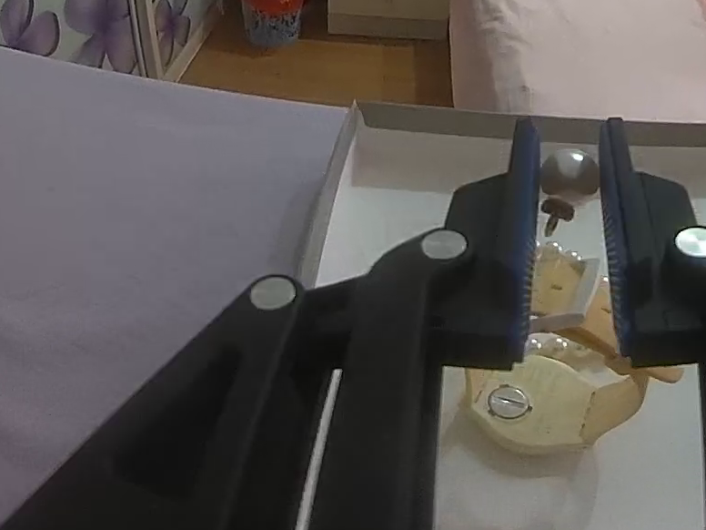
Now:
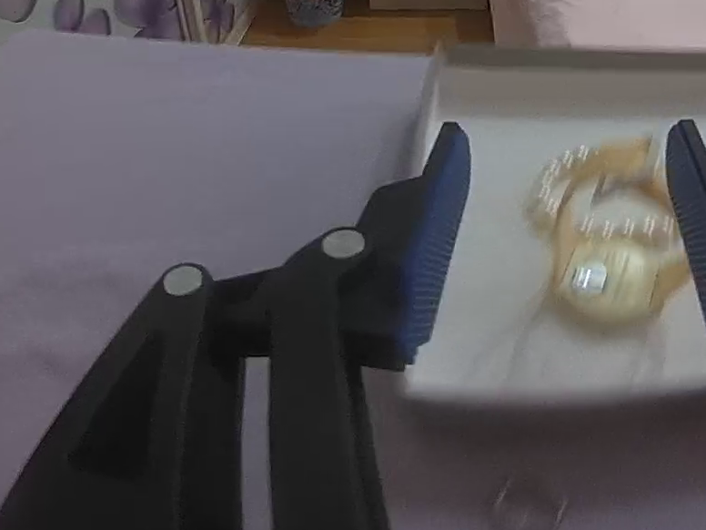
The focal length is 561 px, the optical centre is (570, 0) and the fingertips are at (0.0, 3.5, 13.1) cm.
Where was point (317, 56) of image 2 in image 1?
[240, 99]
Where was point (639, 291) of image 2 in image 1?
[567, 418]
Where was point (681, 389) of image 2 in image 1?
out of view
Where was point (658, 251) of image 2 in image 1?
[591, 375]
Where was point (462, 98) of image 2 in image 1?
[381, 161]
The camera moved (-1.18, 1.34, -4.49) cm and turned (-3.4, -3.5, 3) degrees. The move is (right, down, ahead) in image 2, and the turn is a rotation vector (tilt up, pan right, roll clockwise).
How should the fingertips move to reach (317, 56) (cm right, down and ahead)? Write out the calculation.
In image 1: (240, 99)
Lens distortion: too large to triangulate
Estimated depth ≈ 34.0 cm
Right of the camera ≈ -16.7 cm
Down from the camera ≈ 3.7 cm
Offset = (right, down, depth) - fingertips = (-16.7, 3.7, 34.0) - (0.0, 3.5, 13.1) = (-16.7, 0.2, 20.9) cm
If I closed now, would that point be between the fingertips? no
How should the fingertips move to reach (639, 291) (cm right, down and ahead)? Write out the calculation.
In image 1: (567, 418)
Lens distortion: too large to triangulate
Estimated depth ≈ 20.1 cm
Right of the camera ≈ 2.7 cm
Down from the camera ≈ 11.6 cm
Offset = (right, down, depth) - fingertips = (2.7, 11.6, 20.1) - (0.0, 3.5, 13.1) = (2.7, 8.1, 7.0) cm
If I closed now, would that point be between the fingertips? no
